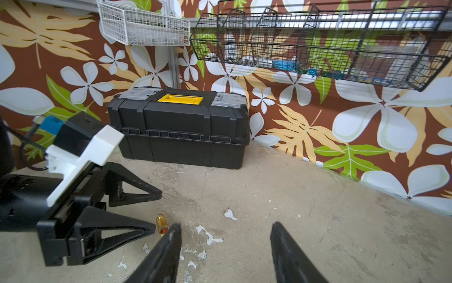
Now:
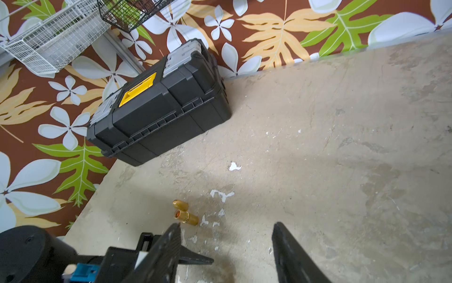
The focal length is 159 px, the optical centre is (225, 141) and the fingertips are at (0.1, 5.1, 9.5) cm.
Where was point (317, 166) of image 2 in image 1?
[310, 257]
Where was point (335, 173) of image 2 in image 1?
[325, 271]
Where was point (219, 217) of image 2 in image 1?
[198, 258]
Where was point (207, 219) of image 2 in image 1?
[183, 254]
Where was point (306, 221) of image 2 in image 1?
out of view
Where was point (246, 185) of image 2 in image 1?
[238, 239]
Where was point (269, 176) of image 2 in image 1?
[262, 243]
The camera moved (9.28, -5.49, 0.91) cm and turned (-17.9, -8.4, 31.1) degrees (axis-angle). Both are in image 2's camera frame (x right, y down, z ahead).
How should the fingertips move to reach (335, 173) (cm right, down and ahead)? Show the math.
Same point in image 1: (325, 271)
Lens distortion: small
Corrected for the turn = (325, 271) rotated by (17.9, 8.4, -31.1) degrees = (385, 145)
Shift in x = 385 - 335 = 50 px
Pixels from centre = 385 - 225 = 160 px
Depth = (focal length * move right - pixels from centre * move ahead) / shift = (159 * 9.28 - 160 * 0.91) / 50 = (1475.52 - 145.6) / 50 = 1329.92 / 50 = 26.6 cm
Right of the camera: about 18.5 cm
Down from the camera: about 5.0 cm
From the fingertips = (right, down, depth) - fingertips = (18.5, 5.0, 26.6) - (0.1, 5.1, 9.5) = (18.4, -0.1, 17.1) cm
Would closing now pinch that exact spot? no
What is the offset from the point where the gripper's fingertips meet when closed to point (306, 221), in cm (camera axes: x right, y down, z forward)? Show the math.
Same point in image 1: out of view, so can't triangulate
Depth: about 25.7 cm
Right of the camera: about 13.2 cm
Down from the camera: about 12.1 cm
From the fingertips = (right, down, depth) - fingertips = (13.2, 12.1, 25.7) - (0.1, 5.1, 9.5) = (13.1, 7.0, 16.2) cm
Would closing now pinch that exact spot? no
